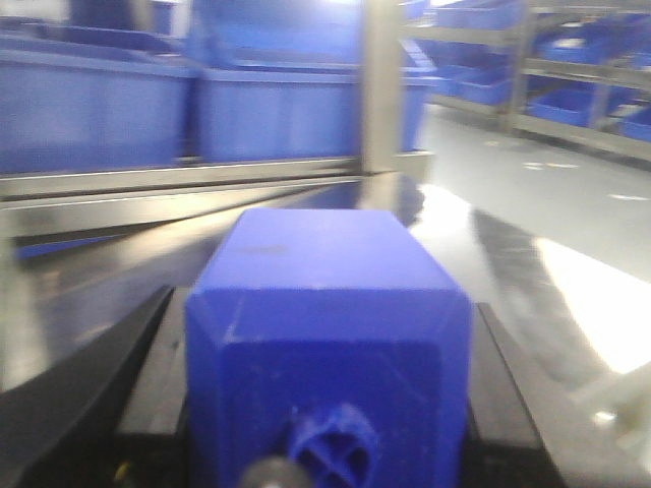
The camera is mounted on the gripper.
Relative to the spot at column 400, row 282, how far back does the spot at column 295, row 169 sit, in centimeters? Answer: 76.7
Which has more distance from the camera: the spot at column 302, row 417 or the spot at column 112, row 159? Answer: spot at column 112, row 159
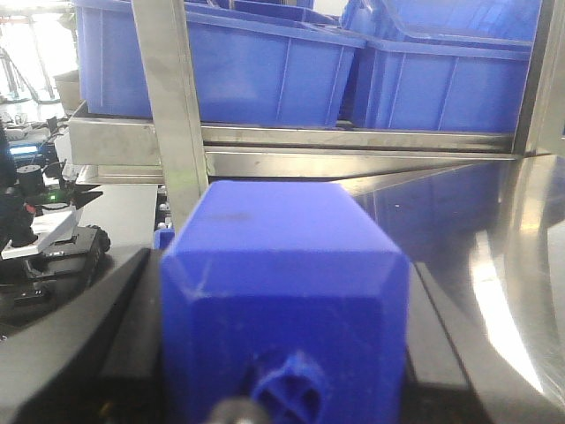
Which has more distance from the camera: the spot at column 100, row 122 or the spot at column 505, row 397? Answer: spot at column 100, row 122
